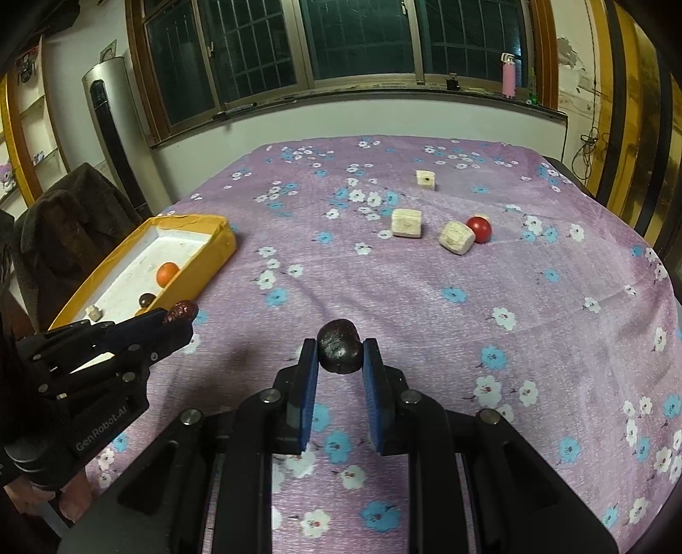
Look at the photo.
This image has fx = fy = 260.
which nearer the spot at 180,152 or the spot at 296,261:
spot at 296,261
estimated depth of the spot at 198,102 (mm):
1284
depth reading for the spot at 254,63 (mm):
1130
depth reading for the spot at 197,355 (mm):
204
